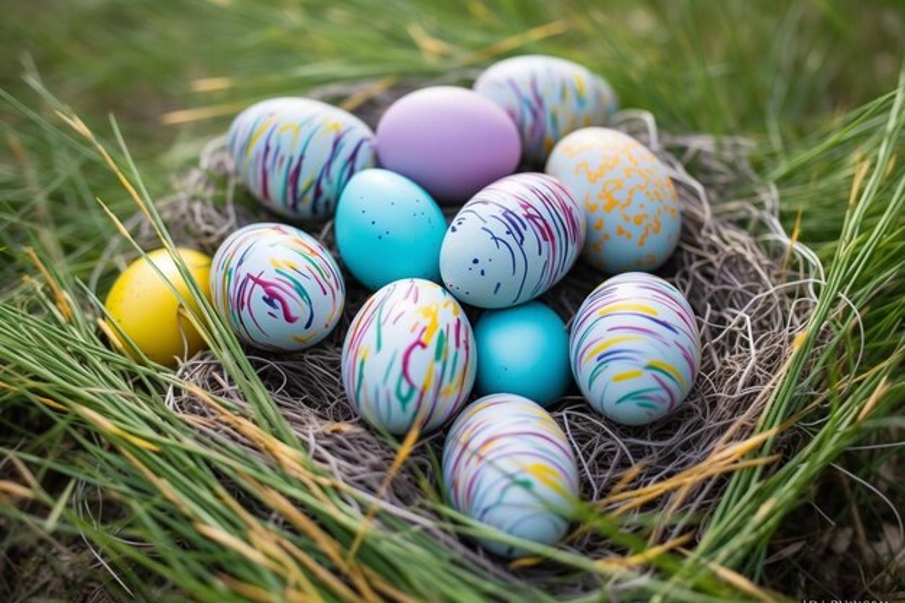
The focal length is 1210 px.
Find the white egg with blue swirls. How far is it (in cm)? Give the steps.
Location: (512, 242)
Edges: (448, 289), (573, 197)
Span in pixels = √((573 − 448)² + (289 − 197)²) = 155 px
Real span ≈ 5.6 cm
Depth = focal length × real span ÷ span in pixels = 1210 × 5.6 ÷ 155 = 43.7 cm
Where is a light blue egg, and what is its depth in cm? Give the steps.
Location: (388, 229)
Edges: (356, 174), (419, 278)
Span in pixels = √((419 − 356)² + (278 − 174)²) = 122 px
Real span ≈ 4.6 cm
Depth = focal length × real span ÷ span in pixels = 1210 × 4.6 ÷ 122 = 45.6 cm
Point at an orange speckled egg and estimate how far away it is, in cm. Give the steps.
Location: (619, 198)
Edges: (580, 130), (658, 265)
Span in pixels = √((658 − 580)² + (265 − 130)²) = 156 px
Real span ≈ 6.0 cm
Depth = focal length × real span ÷ span in pixels = 1210 × 6.0 ÷ 156 = 46.5 cm
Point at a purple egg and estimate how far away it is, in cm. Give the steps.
Location: (448, 142)
Edges: (378, 129), (521, 154)
Span in pixels = √((521 − 378)² + (154 − 129)²) = 145 px
Real span ≈ 5.7 cm
Depth = focal length × real span ÷ span in pixels = 1210 × 5.7 ÷ 145 = 47.6 cm
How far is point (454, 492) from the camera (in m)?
0.41
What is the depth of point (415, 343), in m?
0.41
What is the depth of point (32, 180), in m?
0.53
